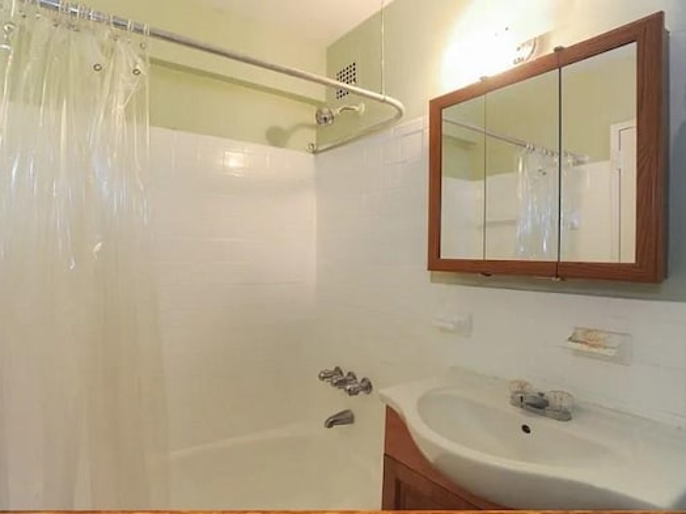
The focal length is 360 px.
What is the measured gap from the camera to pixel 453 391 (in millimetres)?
1070

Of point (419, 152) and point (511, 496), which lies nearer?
point (511, 496)

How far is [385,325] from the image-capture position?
1.49 meters

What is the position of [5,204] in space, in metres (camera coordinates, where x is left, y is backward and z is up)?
(0.77, -0.77, 0.12)

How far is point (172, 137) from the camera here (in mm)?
1465

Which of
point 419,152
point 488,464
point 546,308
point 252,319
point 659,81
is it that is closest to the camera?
point 488,464

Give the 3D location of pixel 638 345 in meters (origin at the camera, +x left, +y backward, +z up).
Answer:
(-0.68, -0.89, -0.21)

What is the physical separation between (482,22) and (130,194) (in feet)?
3.89

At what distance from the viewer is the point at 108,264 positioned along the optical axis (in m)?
0.89

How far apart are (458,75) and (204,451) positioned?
69.5 inches

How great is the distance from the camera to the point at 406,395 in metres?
1.01

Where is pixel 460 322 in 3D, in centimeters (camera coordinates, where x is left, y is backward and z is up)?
(-38, -122, -21)

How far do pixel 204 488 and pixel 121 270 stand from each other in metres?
1.07

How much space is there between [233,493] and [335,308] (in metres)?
0.89

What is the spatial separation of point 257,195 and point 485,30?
3.53ft

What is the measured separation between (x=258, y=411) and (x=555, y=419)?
123cm

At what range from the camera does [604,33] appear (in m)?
0.92

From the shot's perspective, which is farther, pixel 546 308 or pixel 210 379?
pixel 210 379

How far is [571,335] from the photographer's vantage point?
983mm

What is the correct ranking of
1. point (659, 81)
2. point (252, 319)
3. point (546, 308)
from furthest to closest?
point (252, 319) → point (546, 308) → point (659, 81)

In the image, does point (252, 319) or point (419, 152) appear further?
point (252, 319)

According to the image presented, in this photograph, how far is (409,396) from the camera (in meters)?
1.00

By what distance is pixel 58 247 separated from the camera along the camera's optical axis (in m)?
0.82
